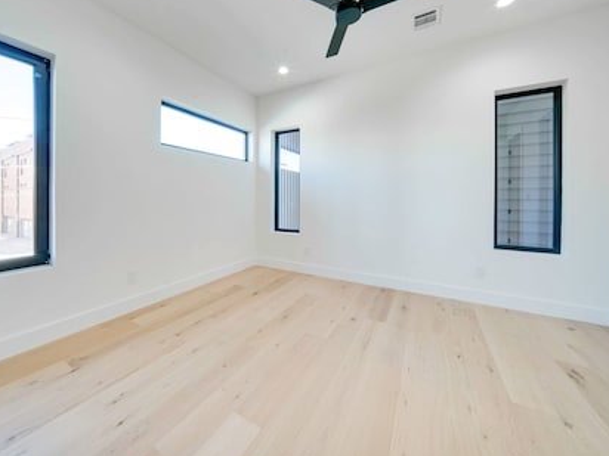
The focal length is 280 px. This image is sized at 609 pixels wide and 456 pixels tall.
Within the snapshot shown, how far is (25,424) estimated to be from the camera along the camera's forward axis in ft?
4.36

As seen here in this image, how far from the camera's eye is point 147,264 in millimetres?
2699

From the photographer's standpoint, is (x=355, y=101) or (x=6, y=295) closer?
(x=6, y=295)

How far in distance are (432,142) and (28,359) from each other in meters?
4.12

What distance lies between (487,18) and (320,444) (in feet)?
11.8

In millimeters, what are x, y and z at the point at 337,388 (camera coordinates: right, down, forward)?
(160, 931, 1821)

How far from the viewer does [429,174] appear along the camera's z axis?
336 centimetres

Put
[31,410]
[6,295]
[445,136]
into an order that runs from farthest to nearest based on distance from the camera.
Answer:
[445,136] > [6,295] > [31,410]

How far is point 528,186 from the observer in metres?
3.22

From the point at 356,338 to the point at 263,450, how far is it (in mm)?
1220

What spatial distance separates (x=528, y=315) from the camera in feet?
10.1

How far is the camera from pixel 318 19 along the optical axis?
2.42 metres

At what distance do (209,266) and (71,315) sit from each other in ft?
5.21

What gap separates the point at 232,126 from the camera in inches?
149

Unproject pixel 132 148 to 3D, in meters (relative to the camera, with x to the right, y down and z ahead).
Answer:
(-1.70, -0.79, 2.41)

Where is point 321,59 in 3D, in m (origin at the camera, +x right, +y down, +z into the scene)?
(0.16, -2.06, 3.20)

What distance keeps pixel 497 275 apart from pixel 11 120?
456 cm

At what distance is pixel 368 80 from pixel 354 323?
289cm

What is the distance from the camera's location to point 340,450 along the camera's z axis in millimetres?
1410

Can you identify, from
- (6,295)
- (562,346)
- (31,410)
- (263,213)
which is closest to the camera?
(31,410)

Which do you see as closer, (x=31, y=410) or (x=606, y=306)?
(x=31, y=410)

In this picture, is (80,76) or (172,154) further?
(172,154)

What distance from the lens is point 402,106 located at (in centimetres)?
338
